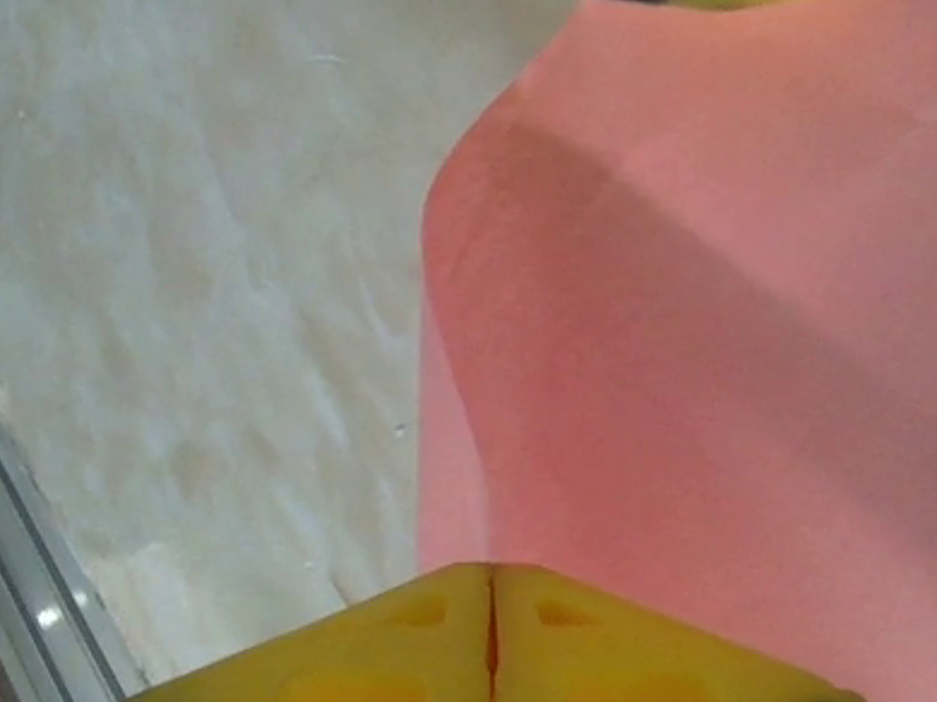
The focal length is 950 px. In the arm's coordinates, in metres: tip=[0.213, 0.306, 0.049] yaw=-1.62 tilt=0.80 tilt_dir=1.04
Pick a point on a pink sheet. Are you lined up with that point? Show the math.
Pink sheet: at (844, 306)
Where the gripper would land if it went straight down: (700, 501)
Error right in the picture ≈ 0.019 m
Error up in the picture ≈ 0.028 m
Picture right, in the arm's axes = (cos(yaw), sin(yaw)) = (cos(-1.62), sin(-1.62)) = (-0.049, -0.999)
Picture up, in the arm's axes = (-sin(yaw), cos(yaw)) = (0.999, -0.049)
Move = error right × picture right + error up × picture up = 0.019 × (-0.049, -0.999) + 0.028 × (0.999, -0.049) = (0.027, -0.020) m
Goal = tip + move = (0.213, 0.306) + (0.027, -0.020) = (0.240, 0.286) m
Length of the move = √(0.027² + (-0.020)²) = 0.034 m
Lined up (within 0.02 m)? 0.034 ≥ 0.02, so no
